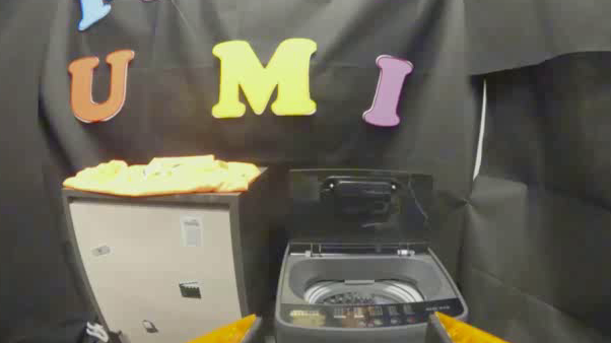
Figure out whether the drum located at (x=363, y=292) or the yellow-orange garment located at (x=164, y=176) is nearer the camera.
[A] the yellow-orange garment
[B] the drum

A

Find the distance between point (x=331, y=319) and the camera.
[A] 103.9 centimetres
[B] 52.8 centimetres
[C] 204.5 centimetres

B

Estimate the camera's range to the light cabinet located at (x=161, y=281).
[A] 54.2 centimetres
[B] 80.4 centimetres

A

